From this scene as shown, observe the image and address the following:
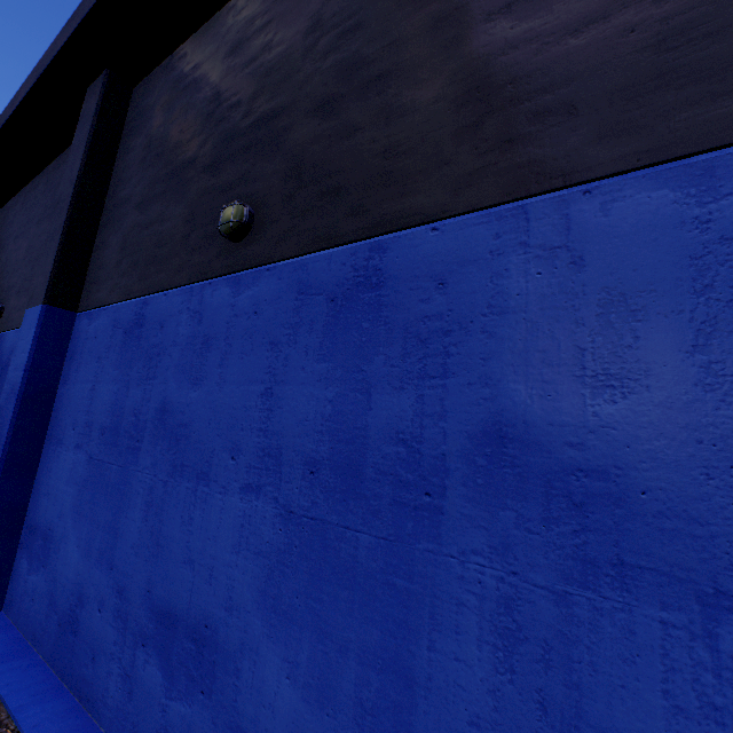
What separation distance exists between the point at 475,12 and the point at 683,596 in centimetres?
437

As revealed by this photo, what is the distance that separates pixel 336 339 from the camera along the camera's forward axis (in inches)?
127

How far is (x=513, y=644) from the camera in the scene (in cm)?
205

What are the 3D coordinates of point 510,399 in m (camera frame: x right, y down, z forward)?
(0.91, 0.21, 2.33)

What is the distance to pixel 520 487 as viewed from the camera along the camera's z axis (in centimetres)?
219

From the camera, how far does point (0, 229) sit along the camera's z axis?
1236 cm

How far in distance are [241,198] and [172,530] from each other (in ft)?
12.9

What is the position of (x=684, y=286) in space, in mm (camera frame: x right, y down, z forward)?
(1701, -426, 1962)

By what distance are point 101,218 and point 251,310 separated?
5.57 meters

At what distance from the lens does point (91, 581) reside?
15.1 feet

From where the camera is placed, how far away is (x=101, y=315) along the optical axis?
618 centimetres

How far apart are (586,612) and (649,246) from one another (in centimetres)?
202

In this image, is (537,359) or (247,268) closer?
(537,359)

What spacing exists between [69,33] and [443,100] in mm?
8251

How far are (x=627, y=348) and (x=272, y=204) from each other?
3.73 meters

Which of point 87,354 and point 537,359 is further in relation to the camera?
point 87,354

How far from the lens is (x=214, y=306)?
14.3 feet

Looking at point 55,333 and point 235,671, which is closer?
point 235,671

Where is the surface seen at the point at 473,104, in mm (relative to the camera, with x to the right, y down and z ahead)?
(860, -2102, 2943)

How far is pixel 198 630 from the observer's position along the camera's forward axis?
340 centimetres

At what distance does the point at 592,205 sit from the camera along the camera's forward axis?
230 cm

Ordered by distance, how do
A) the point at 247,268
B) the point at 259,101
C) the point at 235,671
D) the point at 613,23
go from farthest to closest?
the point at 259,101, the point at 247,268, the point at 235,671, the point at 613,23

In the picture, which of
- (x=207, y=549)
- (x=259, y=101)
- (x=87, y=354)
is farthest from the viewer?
(x=87, y=354)
